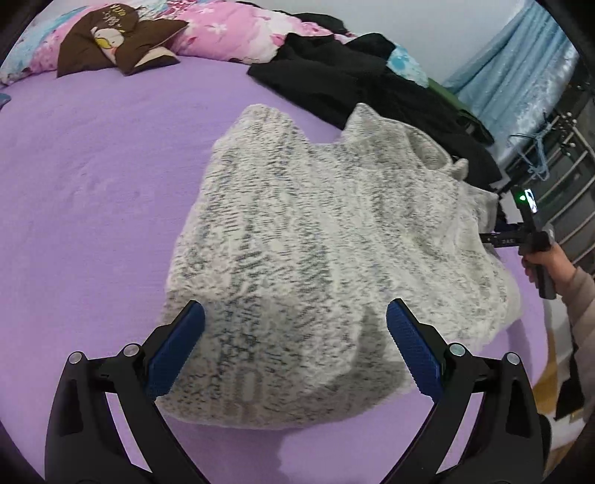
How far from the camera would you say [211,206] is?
0.140 m

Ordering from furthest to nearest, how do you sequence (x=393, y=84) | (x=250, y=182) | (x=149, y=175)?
(x=393, y=84), (x=149, y=175), (x=250, y=182)

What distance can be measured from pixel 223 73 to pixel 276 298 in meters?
0.553

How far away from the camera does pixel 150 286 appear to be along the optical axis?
0.159 m

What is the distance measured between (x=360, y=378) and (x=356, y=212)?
156 millimetres

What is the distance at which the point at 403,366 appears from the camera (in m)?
0.117

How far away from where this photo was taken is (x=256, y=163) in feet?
0.584

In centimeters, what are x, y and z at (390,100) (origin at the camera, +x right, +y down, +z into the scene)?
(19.0, -28.0, 36.1)

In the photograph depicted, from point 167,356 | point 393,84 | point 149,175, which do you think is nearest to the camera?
point 167,356

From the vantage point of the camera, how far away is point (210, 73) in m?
0.410

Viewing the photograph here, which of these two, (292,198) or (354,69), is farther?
(354,69)

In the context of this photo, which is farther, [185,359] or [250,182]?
[250,182]

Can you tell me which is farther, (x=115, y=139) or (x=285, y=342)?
(x=115, y=139)

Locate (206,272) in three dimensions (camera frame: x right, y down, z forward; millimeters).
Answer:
(-49, 17, 120)

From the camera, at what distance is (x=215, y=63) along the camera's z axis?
45.1 centimetres

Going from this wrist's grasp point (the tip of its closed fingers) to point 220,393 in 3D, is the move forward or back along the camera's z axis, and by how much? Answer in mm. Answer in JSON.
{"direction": "back", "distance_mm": 33}

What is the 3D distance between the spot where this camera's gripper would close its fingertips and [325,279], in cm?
2.4

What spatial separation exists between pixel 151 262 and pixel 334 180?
0.197 metres

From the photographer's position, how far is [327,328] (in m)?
0.121

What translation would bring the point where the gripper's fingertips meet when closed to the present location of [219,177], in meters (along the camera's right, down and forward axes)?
(-0.054, -0.081, 0.024)

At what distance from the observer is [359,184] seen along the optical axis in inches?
10.21

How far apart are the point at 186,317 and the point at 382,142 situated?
287 millimetres

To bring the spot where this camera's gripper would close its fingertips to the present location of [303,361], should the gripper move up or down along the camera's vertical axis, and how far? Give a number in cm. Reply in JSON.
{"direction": "down", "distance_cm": 3.1}

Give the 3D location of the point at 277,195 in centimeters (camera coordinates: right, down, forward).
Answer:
(-1.3, -3.5, 17.1)

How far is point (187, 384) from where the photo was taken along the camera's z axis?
0.301ft

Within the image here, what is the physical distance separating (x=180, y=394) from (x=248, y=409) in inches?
1.51

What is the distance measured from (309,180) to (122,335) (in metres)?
0.213
